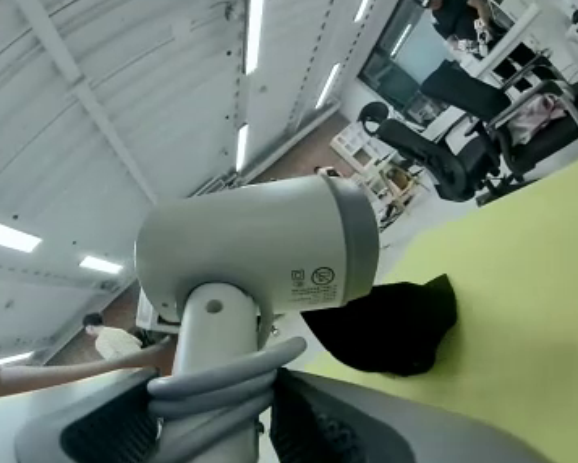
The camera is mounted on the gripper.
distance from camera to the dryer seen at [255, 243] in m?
0.11 m.

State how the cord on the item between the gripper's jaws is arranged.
Wrapped around the handle

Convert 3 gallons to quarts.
12 quarts

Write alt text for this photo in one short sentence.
A gripper holds a grey hair dryer above a yellow-green surface with a black cap on it.

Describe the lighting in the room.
Bright, from overhead strip lights

